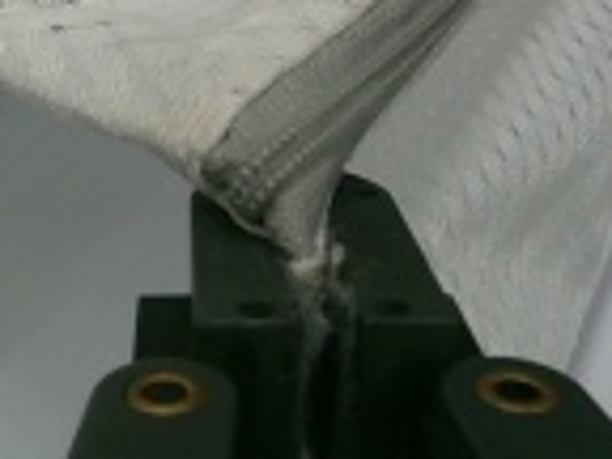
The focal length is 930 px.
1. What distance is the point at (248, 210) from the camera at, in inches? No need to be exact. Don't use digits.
Four inches
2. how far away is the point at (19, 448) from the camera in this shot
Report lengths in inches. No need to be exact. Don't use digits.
Seven inches
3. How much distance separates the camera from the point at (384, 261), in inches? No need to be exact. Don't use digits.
Four inches
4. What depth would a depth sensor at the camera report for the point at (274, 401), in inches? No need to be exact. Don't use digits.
Three inches
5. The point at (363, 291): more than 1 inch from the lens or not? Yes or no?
Yes
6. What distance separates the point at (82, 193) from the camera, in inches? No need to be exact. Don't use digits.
Nine inches
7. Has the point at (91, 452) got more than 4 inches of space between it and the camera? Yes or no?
No
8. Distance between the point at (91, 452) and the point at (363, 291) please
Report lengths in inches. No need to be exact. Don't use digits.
One inch
